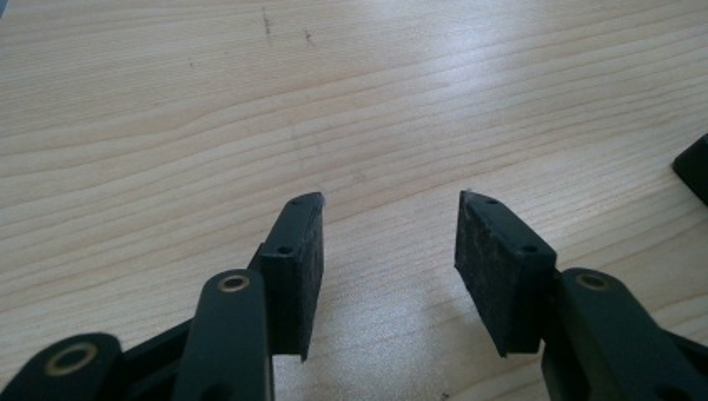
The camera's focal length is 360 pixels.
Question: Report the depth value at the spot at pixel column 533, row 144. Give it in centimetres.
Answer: 15.7 centimetres

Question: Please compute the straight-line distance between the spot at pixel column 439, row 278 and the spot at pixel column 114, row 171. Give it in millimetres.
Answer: 139 millimetres

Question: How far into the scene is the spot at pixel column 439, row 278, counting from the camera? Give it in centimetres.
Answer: 12.4 centimetres

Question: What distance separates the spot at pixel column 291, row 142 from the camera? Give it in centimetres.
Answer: 15.9 centimetres

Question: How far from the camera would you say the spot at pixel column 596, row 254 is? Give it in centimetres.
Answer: 12.7 centimetres

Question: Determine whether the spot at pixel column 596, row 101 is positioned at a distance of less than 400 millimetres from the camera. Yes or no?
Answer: Yes

